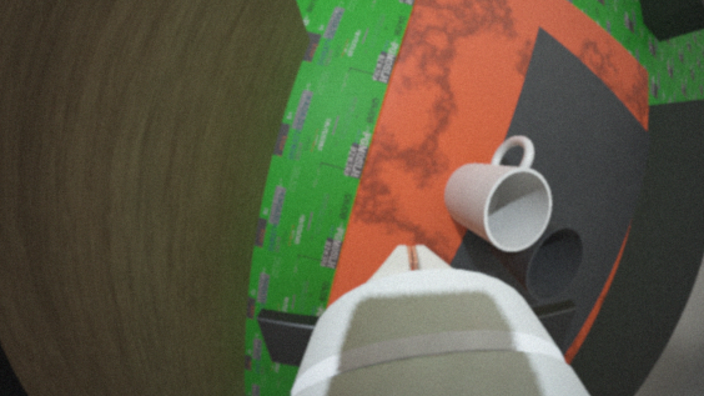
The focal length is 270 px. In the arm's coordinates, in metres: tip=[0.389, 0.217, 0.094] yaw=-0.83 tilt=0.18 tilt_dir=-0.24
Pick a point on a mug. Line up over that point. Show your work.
Mug: at (508, 204)
Spot straight below the gripper: (380, 200)
Offset right in the image ≈ 0.149 m
Offset up in the image ≈ -0.005 m
Image right, in the arm's axes = (cos(yaw), sin(yaw)) = (cos(-0.83), sin(-0.83)) = (0.675, -0.738)
Image up, in the arm's axes = (-sin(yaw), cos(yaw)) = (0.738, 0.675)
Move = offset right * image right + offset up * image up = 0.149 * (0.675, -0.738) + (-0.005) * (0.738, 0.675) = (0.097, -0.113) m
Target = tip + move = (0.389, 0.217) + (0.097, -0.113) = (0.486, 0.104) m
Distance to move = sqrt(0.097^2 + (-0.113)^2) = 0.149 m
Already lined up (within 0.02 m)? 0.149 >= 0.02, so no
